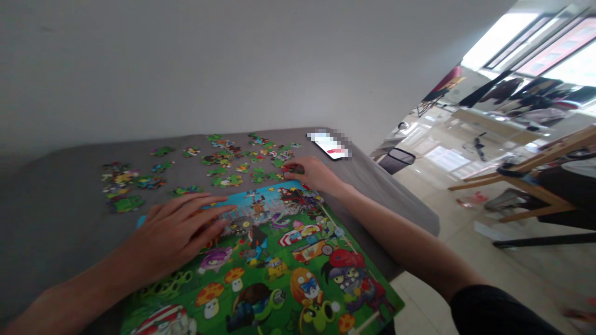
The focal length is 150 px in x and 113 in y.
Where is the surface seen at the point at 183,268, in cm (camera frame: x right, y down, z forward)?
(-15.4, 17.2, 19.3)

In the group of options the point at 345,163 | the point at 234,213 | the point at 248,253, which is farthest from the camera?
the point at 345,163

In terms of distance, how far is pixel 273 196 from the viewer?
0.988 feet

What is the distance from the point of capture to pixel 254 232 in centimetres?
24.2

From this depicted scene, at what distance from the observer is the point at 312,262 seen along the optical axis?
0.23 m

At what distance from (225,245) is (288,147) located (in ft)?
1.04

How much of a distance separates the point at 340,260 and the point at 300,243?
0.07m

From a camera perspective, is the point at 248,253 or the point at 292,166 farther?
the point at 292,166

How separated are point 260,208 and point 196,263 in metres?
0.12

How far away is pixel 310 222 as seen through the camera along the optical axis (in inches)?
10.77

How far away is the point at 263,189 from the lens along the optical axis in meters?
0.31

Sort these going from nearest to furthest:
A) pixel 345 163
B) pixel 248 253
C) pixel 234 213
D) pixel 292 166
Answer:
pixel 248 253 < pixel 234 213 < pixel 292 166 < pixel 345 163

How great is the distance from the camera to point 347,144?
48.8 cm

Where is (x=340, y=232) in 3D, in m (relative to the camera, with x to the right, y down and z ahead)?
(0.068, 0.154, 0.268)

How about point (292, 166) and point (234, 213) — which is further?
point (292, 166)

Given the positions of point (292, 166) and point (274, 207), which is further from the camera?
point (292, 166)

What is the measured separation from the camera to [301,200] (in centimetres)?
30.7

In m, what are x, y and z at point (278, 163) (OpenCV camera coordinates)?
(-0.061, -0.016, 0.372)

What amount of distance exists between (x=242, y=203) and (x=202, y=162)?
0.15 m

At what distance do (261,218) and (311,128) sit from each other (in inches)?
16.81

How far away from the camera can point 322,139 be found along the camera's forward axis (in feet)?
1.58

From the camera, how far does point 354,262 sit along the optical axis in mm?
233

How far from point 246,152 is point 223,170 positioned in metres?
0.09
